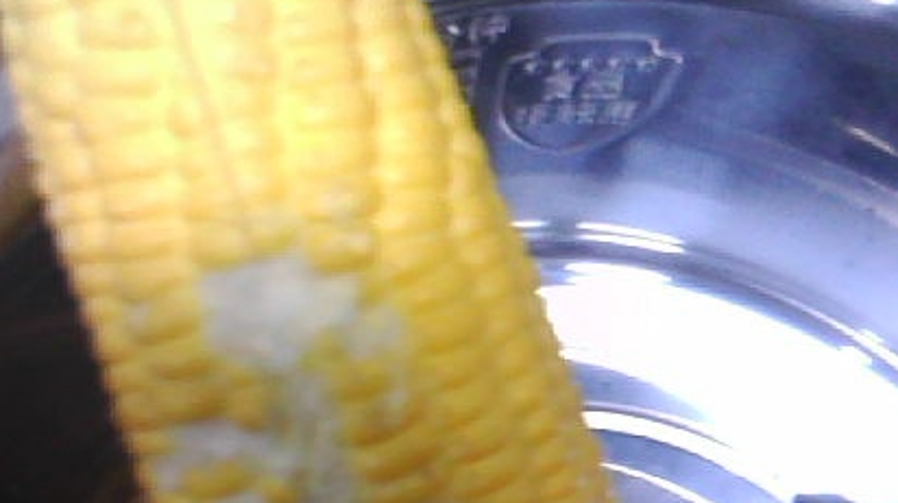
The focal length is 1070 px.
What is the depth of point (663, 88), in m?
0.156
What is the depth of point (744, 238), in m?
0.182
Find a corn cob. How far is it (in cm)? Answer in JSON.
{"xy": [347, 403], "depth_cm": 8.8}
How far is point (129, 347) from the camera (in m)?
0.093
